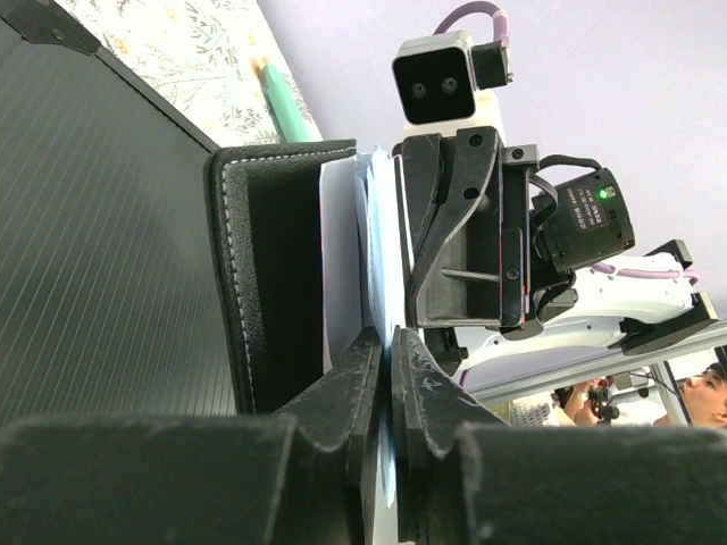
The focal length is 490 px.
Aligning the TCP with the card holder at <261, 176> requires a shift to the left.
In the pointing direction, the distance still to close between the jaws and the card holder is 21 millimetres.
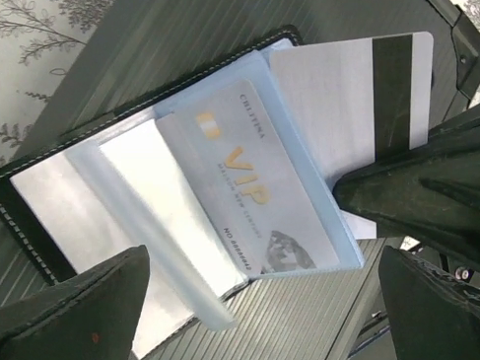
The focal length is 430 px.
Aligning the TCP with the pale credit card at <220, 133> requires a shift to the left.
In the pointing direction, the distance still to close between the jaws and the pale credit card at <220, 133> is 48 millimetres.
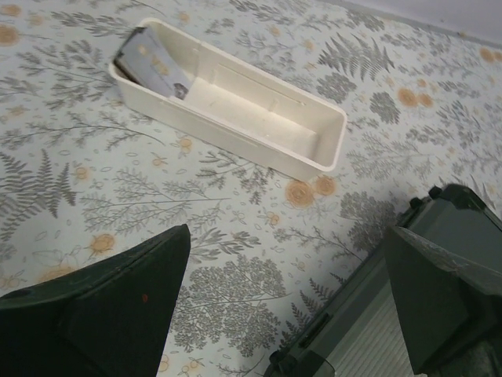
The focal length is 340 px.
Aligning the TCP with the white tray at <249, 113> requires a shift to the left.
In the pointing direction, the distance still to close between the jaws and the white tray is 292 millimetres.
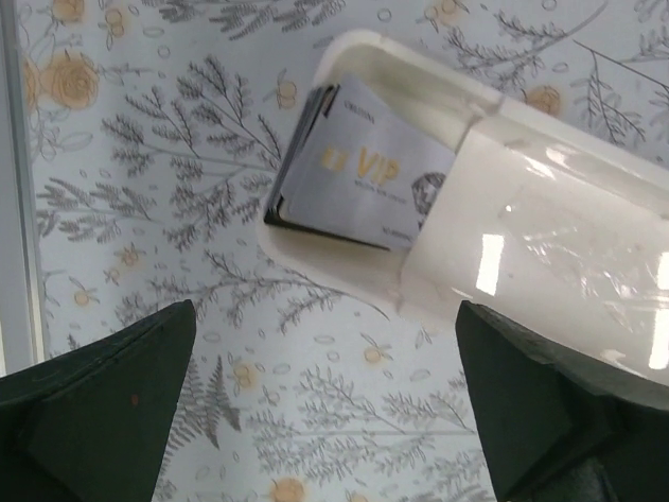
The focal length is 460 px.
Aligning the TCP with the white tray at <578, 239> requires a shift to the right.
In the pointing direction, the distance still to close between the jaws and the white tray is 76 millimetres.
